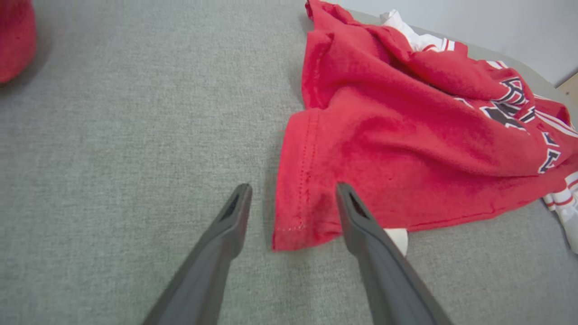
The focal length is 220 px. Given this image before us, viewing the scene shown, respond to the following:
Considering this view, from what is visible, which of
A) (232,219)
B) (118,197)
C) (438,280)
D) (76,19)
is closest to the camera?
(232,219)

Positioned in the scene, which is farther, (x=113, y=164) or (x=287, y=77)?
(x=287, y=77)

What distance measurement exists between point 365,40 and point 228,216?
0.16m

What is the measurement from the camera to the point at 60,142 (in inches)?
4.24

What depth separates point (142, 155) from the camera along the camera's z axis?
0.380 ft

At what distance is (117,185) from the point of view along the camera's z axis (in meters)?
0.10

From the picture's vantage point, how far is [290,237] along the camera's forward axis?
0.328ft

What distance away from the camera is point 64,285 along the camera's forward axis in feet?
0.27

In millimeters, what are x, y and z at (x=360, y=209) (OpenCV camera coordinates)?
(28, 20, 84)

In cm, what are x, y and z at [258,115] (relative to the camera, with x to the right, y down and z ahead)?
(-1.8, -2.7, 14.3)

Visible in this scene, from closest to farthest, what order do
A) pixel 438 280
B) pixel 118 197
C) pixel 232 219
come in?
pixel 232 219
pixel 118 197
pixel 438 280

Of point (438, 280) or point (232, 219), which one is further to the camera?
point (438, 280)

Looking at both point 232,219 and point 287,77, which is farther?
point 287,77

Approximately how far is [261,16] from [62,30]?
162 millimetres

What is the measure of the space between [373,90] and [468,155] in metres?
0.08

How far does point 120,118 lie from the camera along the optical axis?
12.4cm

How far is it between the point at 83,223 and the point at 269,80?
13.4 cm

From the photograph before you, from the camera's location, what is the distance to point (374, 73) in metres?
0.14

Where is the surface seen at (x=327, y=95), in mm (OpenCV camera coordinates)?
(28, -43, 153)

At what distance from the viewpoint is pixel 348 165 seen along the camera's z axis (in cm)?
12.6

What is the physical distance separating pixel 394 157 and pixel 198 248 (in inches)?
4.75

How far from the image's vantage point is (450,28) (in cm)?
66.5

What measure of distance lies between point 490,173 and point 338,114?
115 mm
